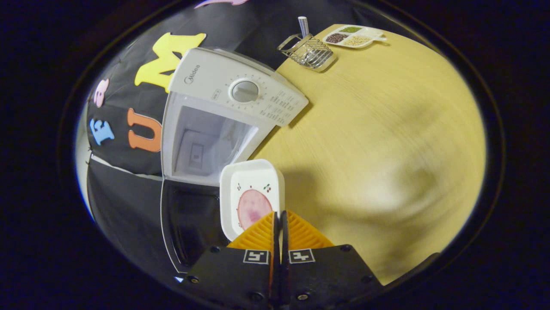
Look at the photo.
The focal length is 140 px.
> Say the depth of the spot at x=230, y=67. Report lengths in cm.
14.1 centimeters.
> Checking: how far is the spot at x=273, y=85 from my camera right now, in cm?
18.6 centimeters.
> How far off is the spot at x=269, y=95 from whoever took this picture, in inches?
8.0 inches.
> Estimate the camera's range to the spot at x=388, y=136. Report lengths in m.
0.134 meters.
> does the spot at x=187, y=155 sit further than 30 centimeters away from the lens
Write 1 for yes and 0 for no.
1
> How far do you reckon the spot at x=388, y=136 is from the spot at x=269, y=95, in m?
0.191 meters.
